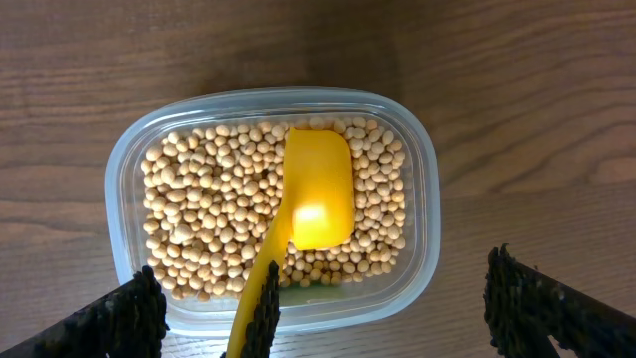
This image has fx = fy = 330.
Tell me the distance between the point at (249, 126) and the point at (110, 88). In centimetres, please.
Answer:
11.7
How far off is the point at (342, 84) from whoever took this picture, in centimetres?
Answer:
22.2
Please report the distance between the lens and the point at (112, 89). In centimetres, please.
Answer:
21.2
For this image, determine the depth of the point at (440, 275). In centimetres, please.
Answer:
24.1
